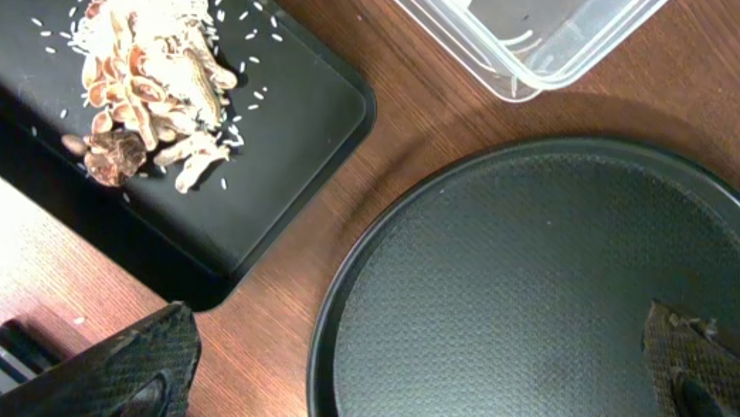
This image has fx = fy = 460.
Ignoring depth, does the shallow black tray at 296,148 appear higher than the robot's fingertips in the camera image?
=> Yes.
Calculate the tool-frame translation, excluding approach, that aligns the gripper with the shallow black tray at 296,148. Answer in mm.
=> The alignment correction needed for the shallow black tray at 296,148 in gripper coordinates is 88 millimetres to the left and 57 millimetres down.
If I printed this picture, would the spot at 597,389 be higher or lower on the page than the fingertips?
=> In the picture, the spot at 597,389 appears lower than the fingertips.
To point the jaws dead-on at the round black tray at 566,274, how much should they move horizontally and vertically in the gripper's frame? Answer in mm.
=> To center the round black tray at 566,274 on the tool axis, the gripper moves 102 millimetres to the right and 147 millimetres down.
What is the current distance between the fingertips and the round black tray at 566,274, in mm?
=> The gap between the jaw tips and the round black tray at 566,274 is about 265 millimetres.
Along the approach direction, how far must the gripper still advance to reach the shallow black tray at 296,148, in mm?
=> To be level with the shallow black tray at 296,148, the gripper must still advance 216 millimetres.
